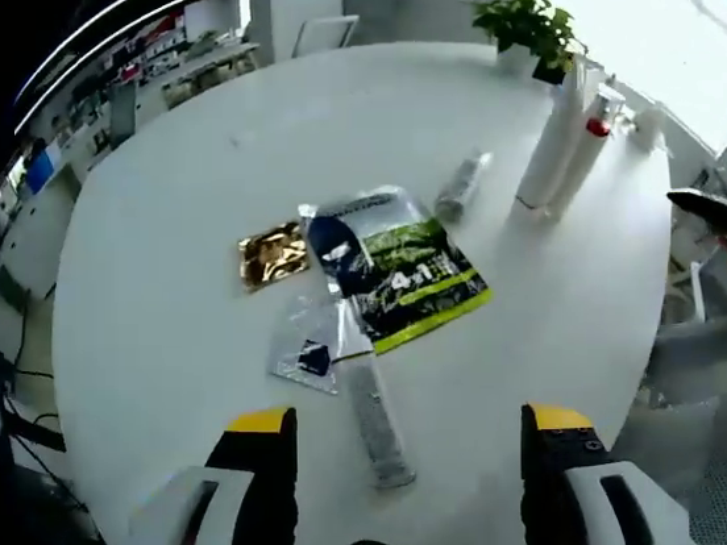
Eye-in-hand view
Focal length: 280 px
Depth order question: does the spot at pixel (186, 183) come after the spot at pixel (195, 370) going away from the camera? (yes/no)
yes

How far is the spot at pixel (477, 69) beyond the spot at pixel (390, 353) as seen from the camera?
The front-to-back separation from the spot at pixel (390, 353) back to the spot at pixel (477, 69) is 46.2cm.

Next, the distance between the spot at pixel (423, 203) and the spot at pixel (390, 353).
distance from the spot at pixel (423, 203) to the spot at pixel (390, 353) is roughly 15.6cm

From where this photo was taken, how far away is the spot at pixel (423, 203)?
The spot at pixel (423, 203) sits 27.1cm from the camera.

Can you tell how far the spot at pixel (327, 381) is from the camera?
The camera sees the spot at pixel (327, 381) at a depth of 18.0cm.

